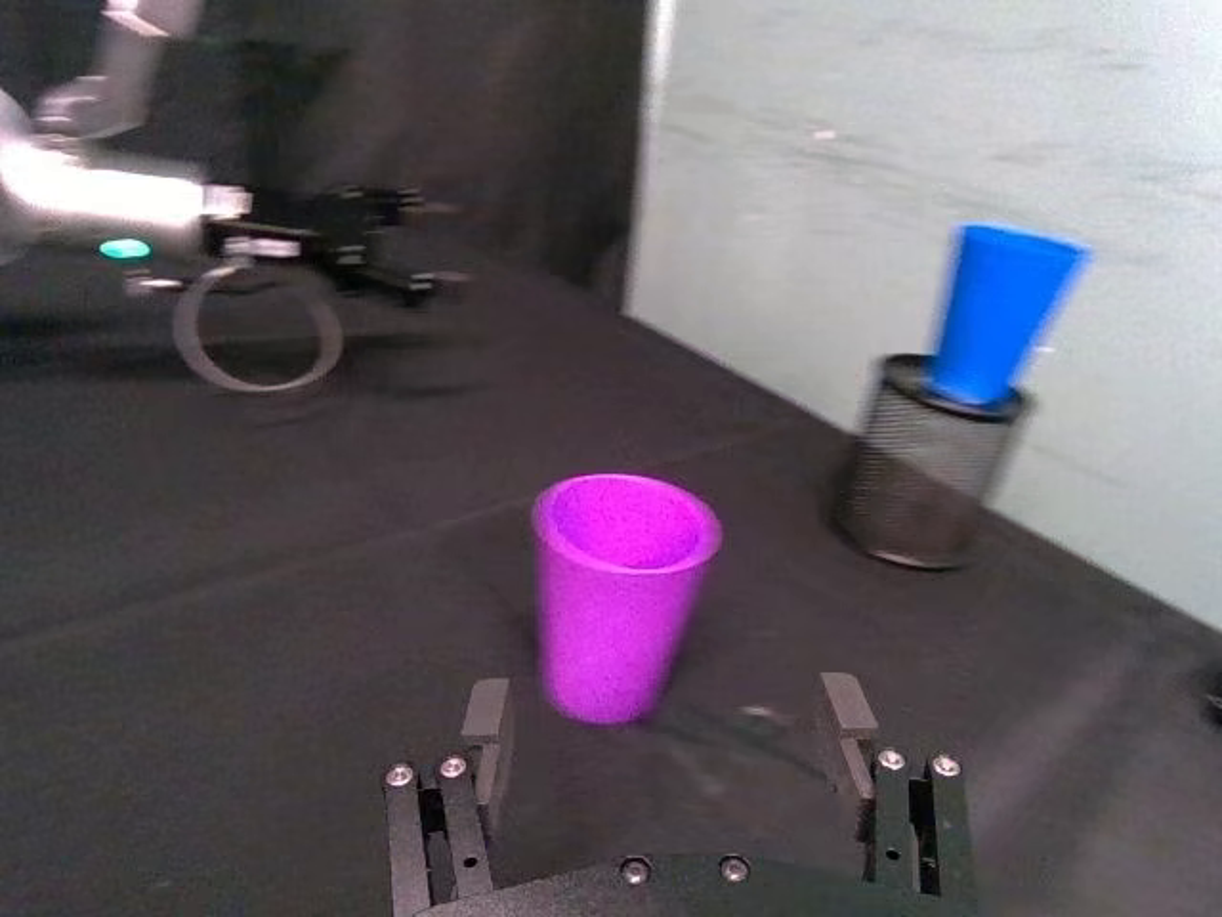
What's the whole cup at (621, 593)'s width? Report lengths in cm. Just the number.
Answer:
5.7
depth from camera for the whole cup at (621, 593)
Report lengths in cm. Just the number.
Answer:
25.0
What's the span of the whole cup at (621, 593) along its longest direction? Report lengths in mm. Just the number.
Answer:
97
